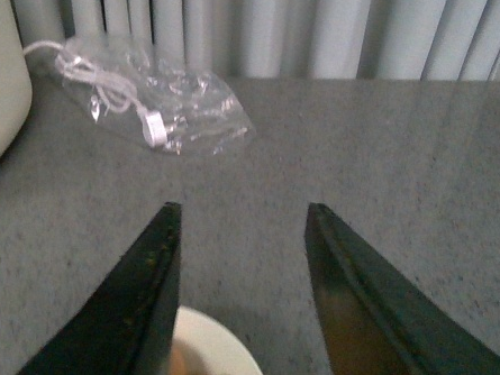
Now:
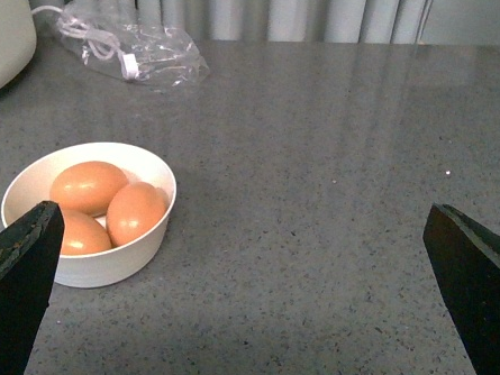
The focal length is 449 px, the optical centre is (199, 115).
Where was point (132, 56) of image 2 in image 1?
[157, 118]
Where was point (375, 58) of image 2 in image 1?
[450, 105]
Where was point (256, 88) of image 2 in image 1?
[316, 154]
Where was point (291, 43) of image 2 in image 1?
[342, 81]
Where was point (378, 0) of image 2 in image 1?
[449, 30]
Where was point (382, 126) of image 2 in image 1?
[495, 219]
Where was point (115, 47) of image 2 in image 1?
[133, 99]
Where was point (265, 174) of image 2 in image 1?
hidden
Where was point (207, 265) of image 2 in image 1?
out of view
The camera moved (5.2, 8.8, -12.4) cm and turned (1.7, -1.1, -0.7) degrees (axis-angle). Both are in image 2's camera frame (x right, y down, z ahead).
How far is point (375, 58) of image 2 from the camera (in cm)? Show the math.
Same point in image 1: (450, 105)
Lens distortion: small
Without the rotation = (450, 105) rotated by (-1.7, 1.1, 0.7) degrees = (461, 121)
Shift in x = 461 - 375 = 86 px
Pixels from centre = 461 - 199 = 262 px
Depth = (focal length * move right - pixels from centre * move ahead) / shift = (449 * 5.2 - 262 * (-12.4)) / 86 = (2334.8 - (-3248.8)) / 86 = 5583.6 / 86 = 64.9 cm
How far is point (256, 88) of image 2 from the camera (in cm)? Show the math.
Same point in image 1: (316, 154)
Lens distortion: small
Without the rotation = (316, 154) rotated by (-1.7, 1.1, 0.7) degrees = (325, 169)
Shift in y = 169 - 88 = 81 px
Pixels from centre = 169 - 115 = 54 px
Depth = (focal length * move down - pixels from centre * move ahead) / shift = (449 * 8.8 - 54 * (-12.4)) / 81 = (3951.2 - (-669.6)) / 81 = 4620.8 / 81 = 57.0 cm
